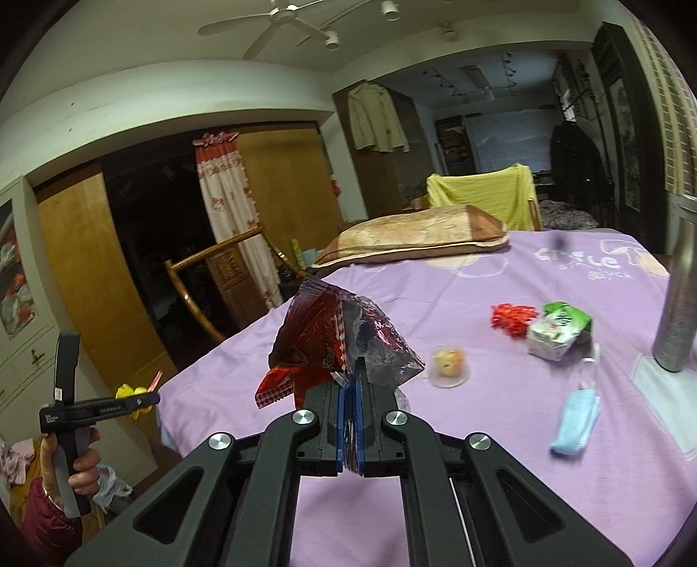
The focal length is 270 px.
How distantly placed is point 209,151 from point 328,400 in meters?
2.123

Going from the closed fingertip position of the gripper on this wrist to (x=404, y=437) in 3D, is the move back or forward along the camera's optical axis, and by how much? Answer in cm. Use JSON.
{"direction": "back", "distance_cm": 6.1}

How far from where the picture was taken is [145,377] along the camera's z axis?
1.197 m

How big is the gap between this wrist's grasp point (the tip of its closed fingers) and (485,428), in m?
0.178

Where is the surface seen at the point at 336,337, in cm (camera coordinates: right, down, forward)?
(-0.6, 1.8, 11.7)

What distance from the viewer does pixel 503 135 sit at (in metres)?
3.116

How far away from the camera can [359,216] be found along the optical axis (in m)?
2.573

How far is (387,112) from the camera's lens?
1967 millimetres

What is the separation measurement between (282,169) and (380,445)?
2387mm

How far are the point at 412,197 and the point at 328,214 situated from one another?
2.705 ft

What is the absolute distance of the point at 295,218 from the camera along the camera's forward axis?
221.2 centimetres

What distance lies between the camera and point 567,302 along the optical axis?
0.329 m

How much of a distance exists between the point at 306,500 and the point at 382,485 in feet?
0.215

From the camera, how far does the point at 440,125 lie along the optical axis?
3.663 metres

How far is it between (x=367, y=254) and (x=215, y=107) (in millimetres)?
1682

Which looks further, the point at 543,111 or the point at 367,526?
the point at 543,111

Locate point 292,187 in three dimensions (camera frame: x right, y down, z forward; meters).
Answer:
(-0.503, -0.951, 2.169)

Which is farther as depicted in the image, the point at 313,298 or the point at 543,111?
the point at 543,111

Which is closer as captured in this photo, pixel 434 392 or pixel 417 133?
pixel 434 392

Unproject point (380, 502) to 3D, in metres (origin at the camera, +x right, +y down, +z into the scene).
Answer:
(0.024, 0.156, 0.160)

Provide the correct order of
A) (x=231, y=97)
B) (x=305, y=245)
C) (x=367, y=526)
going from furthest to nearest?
1. (x=305, y=245)
2. (x=231, y=97)
3. (x=367, y=526)

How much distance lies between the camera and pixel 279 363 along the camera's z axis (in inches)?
4.95

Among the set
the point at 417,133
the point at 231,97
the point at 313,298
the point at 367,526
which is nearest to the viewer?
the point at 313,298

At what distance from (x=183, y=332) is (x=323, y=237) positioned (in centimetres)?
210.9

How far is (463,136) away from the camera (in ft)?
11.654

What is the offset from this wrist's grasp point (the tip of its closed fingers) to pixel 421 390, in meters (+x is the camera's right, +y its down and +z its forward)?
(0.081, 0.071, 0.160)

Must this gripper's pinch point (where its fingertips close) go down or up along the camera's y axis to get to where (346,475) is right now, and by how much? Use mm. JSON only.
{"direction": "down", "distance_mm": 115}
